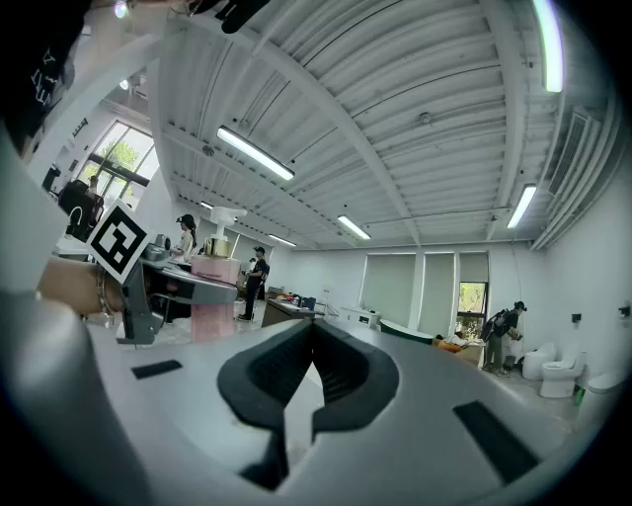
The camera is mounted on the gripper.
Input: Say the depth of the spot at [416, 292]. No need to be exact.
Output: Approximately 11 ft.
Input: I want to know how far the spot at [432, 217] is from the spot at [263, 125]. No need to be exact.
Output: Just about 11 ft.
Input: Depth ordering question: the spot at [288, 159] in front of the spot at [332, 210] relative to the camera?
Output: Yes
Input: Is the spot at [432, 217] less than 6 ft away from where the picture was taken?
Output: No
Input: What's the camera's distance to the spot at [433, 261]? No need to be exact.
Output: 11 ft from the camera.
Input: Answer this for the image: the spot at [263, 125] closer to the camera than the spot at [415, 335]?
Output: Yes
